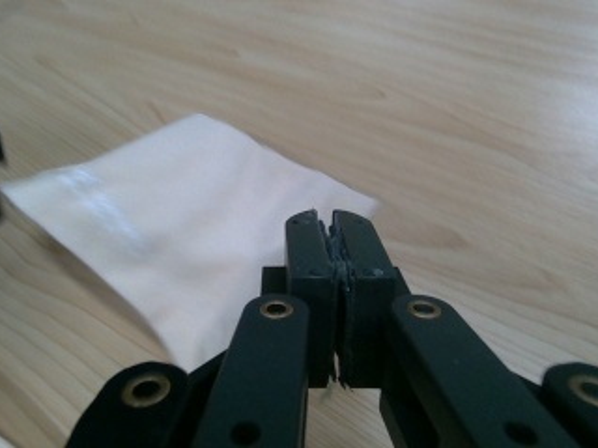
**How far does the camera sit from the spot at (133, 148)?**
About 21.5 centimeters

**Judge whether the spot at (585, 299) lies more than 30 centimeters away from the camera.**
No

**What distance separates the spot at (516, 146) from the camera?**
About 18.3 centimeters

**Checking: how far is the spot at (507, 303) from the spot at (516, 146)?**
About 7.6 centimeters

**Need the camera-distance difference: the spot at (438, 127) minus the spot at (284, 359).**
About 13.7 centimeters

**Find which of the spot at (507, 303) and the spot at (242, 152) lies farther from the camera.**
The spot at (242, 152)

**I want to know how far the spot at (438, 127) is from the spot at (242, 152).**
About 9.7 centimeters

